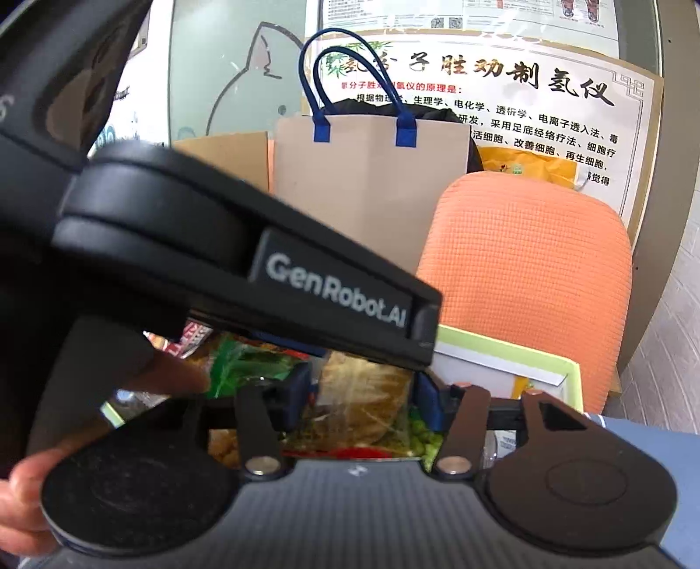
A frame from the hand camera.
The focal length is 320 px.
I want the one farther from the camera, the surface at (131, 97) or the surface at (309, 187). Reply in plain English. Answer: Between the surface at (131, 97) and the surface at (309, 187), the greater distance from the camera belongs to the surface at (131, 97).
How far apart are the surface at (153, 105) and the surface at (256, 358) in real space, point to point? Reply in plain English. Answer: The distance of the surface at (153, 105) from the surface at (256, 358) is about 173.1 centimetres.
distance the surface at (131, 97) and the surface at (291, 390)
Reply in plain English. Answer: The surface at (131, 97) and the surface at (291, 390) are 209.2 centimetres apart.
